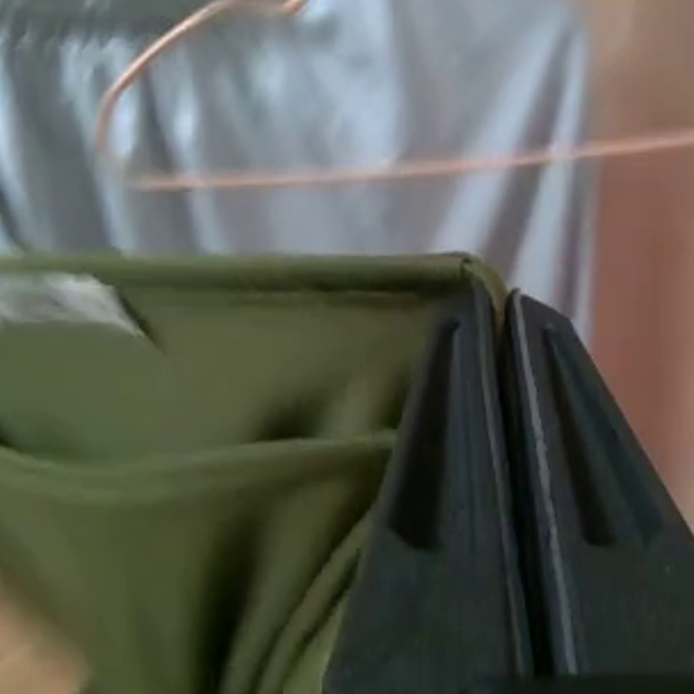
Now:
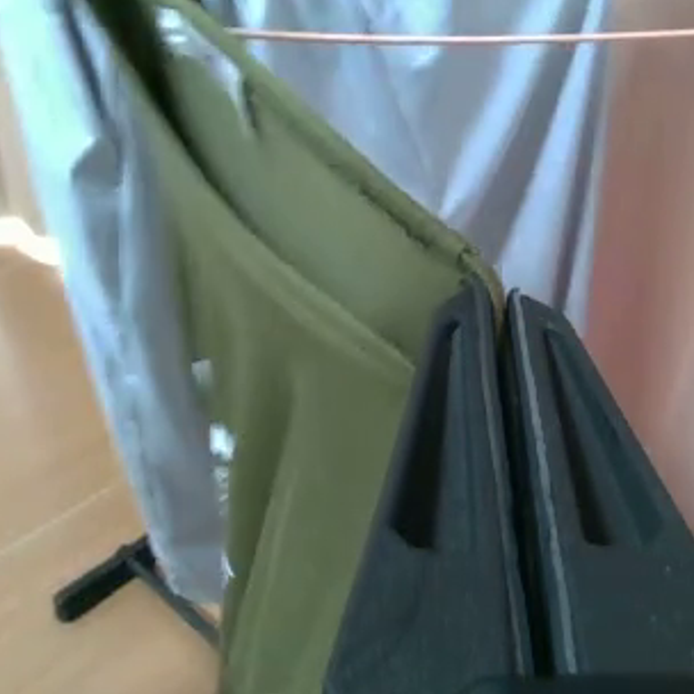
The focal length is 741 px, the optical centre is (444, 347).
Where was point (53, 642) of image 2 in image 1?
out of view
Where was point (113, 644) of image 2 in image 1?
out of view
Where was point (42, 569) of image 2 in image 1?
out of view
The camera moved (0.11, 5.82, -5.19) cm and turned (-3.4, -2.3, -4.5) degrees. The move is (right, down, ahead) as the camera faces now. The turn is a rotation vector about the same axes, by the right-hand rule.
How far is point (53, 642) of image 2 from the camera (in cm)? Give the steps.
In image 1: out of view, so can't triangulate
Estimated depth ≈ 96.6 cm
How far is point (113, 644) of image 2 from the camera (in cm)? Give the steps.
In image 1: out of view, so can't triangulate
Estimated depth ≈ 97.0 cm
